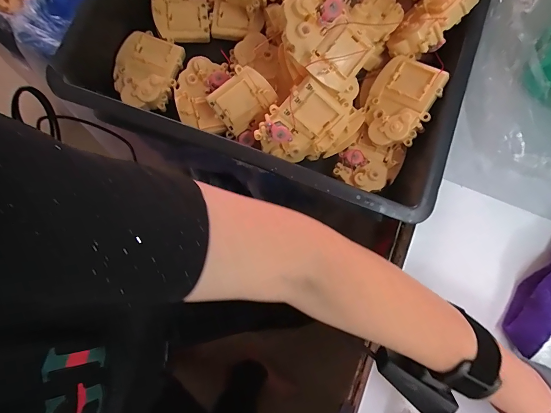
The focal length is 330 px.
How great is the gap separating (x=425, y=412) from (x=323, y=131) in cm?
27.8

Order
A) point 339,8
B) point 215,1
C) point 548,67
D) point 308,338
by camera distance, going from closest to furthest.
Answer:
point 339,8, point 548,67, point 215,1, point 308,338

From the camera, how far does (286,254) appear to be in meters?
0.214

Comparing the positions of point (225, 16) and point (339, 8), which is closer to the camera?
point (339, 8)

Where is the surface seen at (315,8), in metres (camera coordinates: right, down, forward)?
(0.038, -0.188, 0.314)

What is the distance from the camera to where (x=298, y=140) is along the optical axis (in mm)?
360

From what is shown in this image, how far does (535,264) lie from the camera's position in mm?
354

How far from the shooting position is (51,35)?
1.428 ft

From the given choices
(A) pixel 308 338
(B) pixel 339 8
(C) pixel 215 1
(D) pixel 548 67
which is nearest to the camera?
(B) pixel 339 8

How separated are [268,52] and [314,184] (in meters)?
0.191

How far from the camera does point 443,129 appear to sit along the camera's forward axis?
1.145 feet

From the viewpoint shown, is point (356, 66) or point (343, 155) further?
point (343, 155)

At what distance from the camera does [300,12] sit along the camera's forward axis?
1.013 feet

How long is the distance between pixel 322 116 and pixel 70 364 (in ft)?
0.961

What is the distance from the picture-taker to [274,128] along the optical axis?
33.6cm

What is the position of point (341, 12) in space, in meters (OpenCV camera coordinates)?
(0.064, -0.189, 0.322)

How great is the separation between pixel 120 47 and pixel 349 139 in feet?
0.956

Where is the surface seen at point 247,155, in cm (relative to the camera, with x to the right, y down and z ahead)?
(-2.8, -5.2, 33.2)

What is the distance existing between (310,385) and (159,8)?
0.912m

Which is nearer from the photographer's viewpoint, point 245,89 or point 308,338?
point 245,89

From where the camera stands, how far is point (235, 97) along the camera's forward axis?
360 mm

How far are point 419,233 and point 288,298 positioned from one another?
0.622 ft

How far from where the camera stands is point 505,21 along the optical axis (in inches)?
13.92
